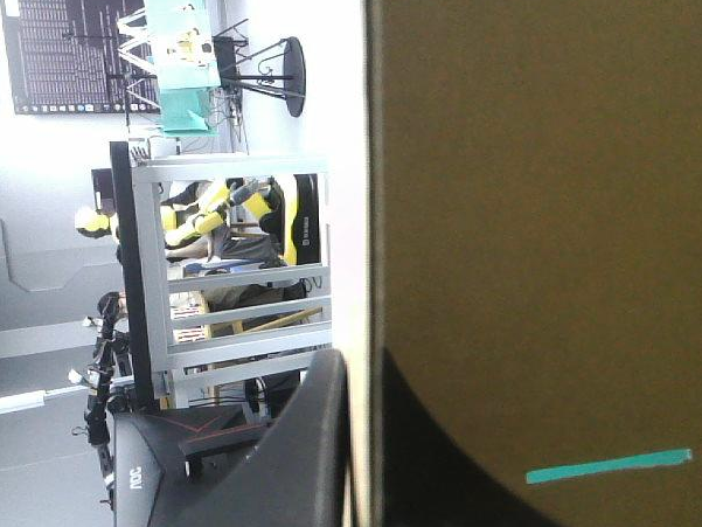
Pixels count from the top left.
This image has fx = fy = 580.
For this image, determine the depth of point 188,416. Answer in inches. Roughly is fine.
66 in

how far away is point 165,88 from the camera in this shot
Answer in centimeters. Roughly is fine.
332 cm

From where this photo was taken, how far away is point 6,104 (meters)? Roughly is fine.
4.09 m

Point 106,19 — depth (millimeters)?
4208 mm

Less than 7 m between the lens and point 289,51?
yep

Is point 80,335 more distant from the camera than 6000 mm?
nope

